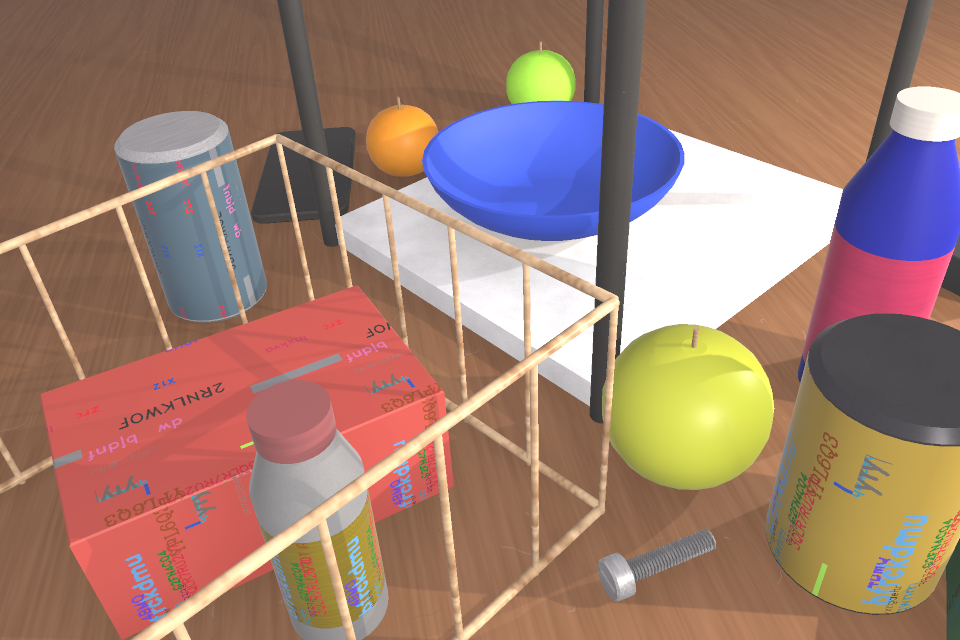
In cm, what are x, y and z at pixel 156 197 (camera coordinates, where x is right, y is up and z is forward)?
(-18.9, 7.1, 47.7)

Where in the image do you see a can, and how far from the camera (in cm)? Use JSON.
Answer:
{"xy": [189, 215], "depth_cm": 48.5}

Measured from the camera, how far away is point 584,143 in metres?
0.640

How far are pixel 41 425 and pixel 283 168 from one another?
0.201 m

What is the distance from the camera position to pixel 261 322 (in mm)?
424

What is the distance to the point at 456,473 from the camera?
422 mm

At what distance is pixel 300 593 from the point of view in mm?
325

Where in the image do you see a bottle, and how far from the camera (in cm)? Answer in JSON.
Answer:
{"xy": [296, 486], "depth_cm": 29.3}

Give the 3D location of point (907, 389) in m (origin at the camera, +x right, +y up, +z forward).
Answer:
(0.156, -0.025, 0.298)

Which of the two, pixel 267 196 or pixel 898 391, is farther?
pixel 267 196

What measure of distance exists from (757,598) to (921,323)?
13.6 centimetres

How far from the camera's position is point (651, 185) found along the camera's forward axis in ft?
1.911

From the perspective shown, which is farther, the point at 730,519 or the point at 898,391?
the point at 730,519

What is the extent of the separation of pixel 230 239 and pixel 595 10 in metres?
0.378

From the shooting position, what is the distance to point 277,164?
2.295ft

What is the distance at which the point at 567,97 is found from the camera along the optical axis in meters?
0.742

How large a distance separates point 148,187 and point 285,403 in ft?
0.598

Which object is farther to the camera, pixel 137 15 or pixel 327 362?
pixel 137 15

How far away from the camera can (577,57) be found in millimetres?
892
